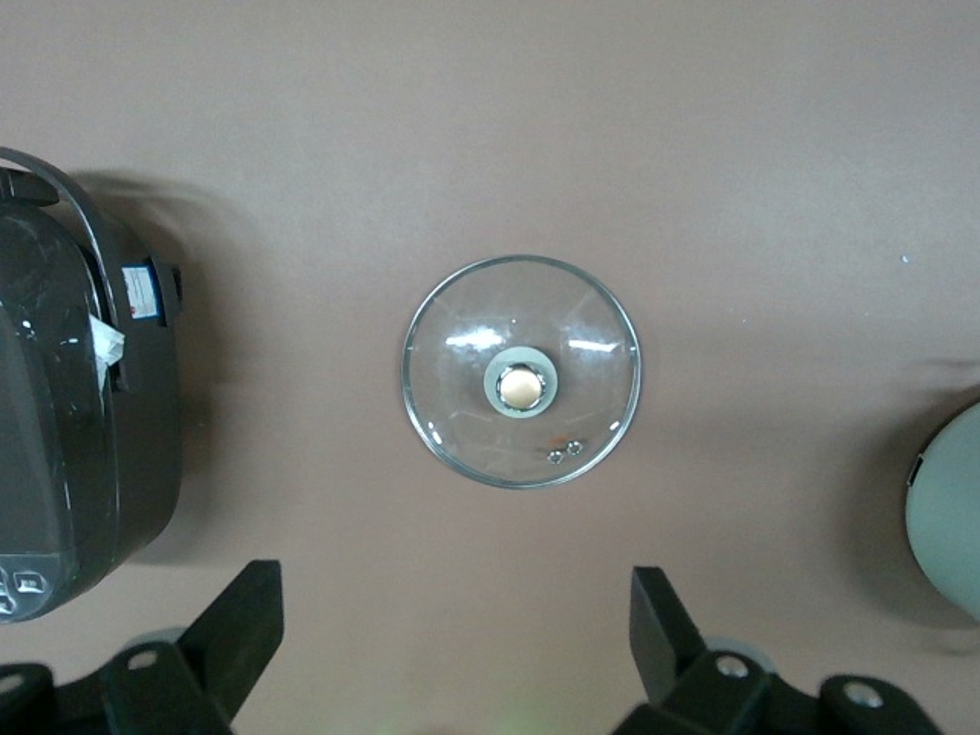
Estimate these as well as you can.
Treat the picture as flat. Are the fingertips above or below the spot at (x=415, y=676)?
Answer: above
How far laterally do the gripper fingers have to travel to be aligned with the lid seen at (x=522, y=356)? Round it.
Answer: 4 cm right
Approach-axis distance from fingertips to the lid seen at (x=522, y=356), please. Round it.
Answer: 40 cm
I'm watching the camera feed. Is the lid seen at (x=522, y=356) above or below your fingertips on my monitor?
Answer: above
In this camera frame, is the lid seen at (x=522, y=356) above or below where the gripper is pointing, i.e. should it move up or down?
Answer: up
